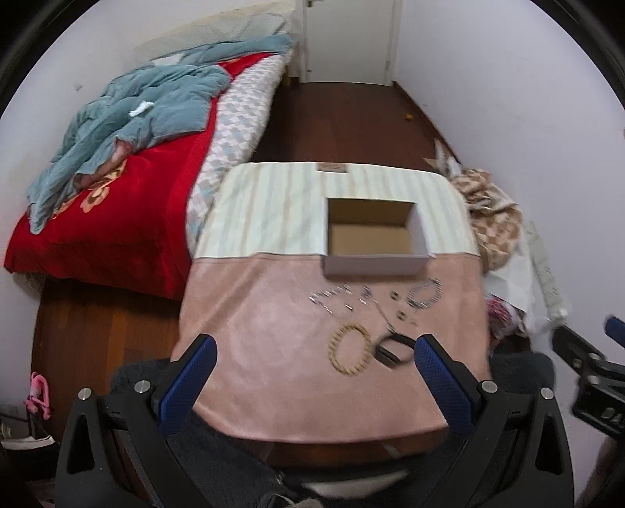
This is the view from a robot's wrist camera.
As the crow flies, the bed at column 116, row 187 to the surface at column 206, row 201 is 34.1 centimetres.
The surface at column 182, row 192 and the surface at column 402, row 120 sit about 170.9 centimetres from each other.
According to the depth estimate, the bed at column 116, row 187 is 49.5 centimetres from the camera.
